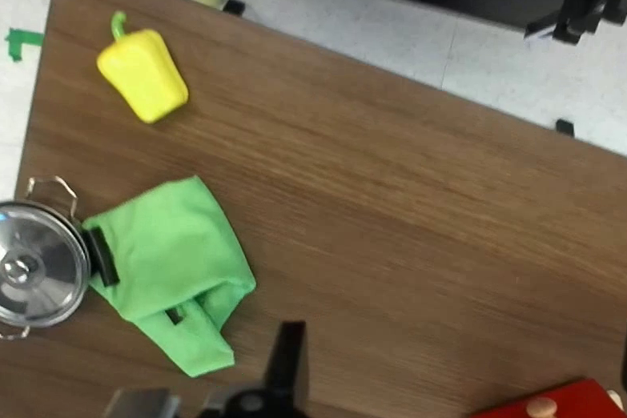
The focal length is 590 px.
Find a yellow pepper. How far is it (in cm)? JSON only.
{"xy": [145, 75], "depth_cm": 43.3}
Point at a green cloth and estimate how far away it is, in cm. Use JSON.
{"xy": [178, 252], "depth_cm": 47.6}
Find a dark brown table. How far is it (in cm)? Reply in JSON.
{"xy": [433, 228], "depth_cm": 48.5}
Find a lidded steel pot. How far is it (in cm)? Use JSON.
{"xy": [23, 266], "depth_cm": 46.7}
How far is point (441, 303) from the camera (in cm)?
50.1
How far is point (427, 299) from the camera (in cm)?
50.0
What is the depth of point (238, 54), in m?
0.451
